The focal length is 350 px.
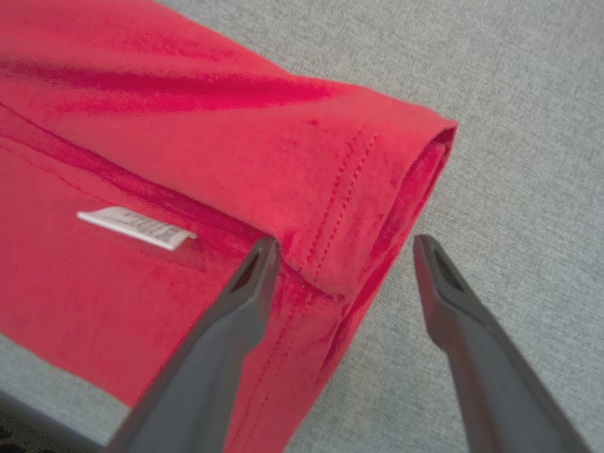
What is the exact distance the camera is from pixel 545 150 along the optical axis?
148mm

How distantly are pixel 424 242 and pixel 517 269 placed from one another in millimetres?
69

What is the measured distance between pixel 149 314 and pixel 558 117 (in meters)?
0.196

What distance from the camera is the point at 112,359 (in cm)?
13.7

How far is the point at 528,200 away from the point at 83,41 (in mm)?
191

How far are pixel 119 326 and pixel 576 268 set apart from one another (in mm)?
189

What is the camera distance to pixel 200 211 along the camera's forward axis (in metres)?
0.131

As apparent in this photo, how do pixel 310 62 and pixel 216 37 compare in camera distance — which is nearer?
pixel 216 37

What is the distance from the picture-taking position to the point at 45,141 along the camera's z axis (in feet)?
0.456

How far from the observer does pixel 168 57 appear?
0.128 meters

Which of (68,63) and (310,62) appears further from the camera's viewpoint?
(310,62)

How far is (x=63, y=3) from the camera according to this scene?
131 mm

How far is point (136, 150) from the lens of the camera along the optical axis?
0.127 m

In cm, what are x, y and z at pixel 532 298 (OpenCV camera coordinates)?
(9.8, 3.1, 14.0)

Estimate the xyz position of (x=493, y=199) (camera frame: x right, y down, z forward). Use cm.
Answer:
(8.4, -1.2, 14.5)

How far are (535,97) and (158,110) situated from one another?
0.540 feet

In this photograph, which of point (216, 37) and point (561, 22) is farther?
point (561, 22)

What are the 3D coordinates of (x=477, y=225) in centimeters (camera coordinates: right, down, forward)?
(7.6, 0.0, 14.4)

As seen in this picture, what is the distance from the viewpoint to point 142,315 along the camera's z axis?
0.443ft

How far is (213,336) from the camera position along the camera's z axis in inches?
2.97

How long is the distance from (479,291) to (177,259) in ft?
0.400
